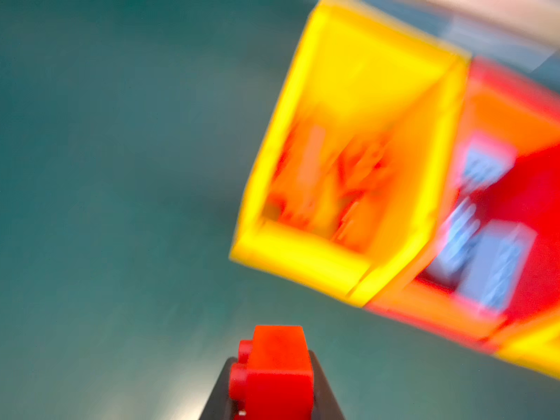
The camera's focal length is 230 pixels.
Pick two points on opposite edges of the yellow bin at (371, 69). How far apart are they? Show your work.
Actual size ~ 12.6 cm
Edges: (270, 121), (444, 186)
Apparent size = sqrt((444 - 270)**2 + (186 - 121)**2) = 186 px
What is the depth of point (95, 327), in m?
0.202
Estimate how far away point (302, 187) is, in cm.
19.7
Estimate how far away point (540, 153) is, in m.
0.206
